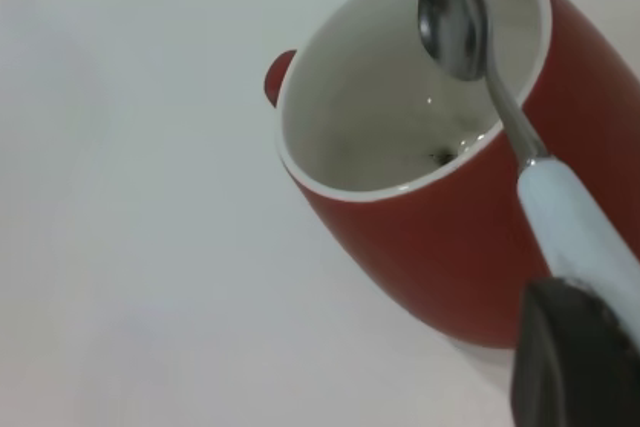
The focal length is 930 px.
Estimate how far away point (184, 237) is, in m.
0.38
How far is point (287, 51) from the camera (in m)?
0.41
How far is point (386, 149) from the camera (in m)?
0.26
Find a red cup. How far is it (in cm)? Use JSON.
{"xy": [392, 146], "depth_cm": 26.4}
